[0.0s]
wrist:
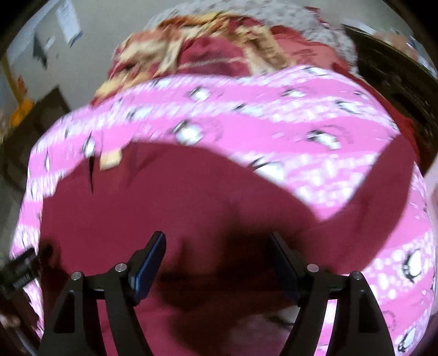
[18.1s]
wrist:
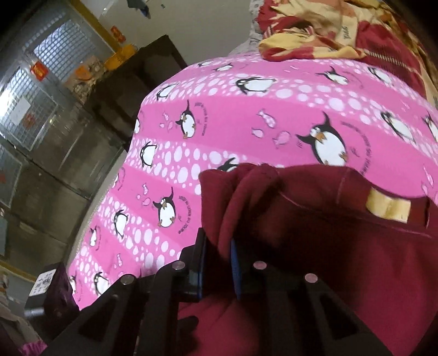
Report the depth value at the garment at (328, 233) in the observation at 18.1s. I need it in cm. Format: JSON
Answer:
{"result_cm": 10.9}
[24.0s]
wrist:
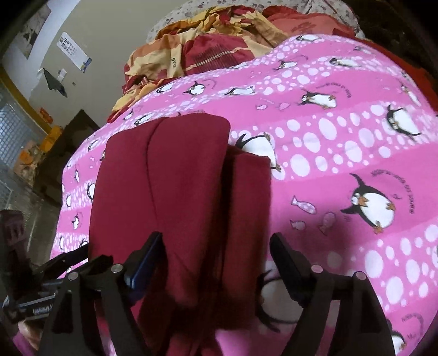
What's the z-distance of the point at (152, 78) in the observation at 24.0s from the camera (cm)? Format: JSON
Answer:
{"result_cm": 50.2}
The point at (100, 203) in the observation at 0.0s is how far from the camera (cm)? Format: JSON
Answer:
{"result_cm": 19.7}
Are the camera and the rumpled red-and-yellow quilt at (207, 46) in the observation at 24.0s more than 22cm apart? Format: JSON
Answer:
{"result": true}
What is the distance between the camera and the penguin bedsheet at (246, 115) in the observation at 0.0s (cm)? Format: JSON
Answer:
{"result_cm": 22.7}
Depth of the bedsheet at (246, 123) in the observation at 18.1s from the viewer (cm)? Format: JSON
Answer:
{"result_cm": 17.6}
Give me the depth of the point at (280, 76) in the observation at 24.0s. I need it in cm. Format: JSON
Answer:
{"result_cm": 21.1}
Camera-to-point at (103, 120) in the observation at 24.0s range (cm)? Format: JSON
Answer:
{"result_cm": 139.8}
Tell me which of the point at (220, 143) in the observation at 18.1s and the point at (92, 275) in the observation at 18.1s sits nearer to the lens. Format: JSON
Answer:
{"result": "point at (220, 143) in the observation at 18.1s"}
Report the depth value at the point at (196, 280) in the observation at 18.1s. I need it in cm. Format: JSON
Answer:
{"result_cm": 7.2}
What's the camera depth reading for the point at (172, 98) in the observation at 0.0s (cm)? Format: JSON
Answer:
{"result_cm": 28.8}
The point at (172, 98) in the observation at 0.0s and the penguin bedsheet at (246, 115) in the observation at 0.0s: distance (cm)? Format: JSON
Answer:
{"result_cm": 15.9}
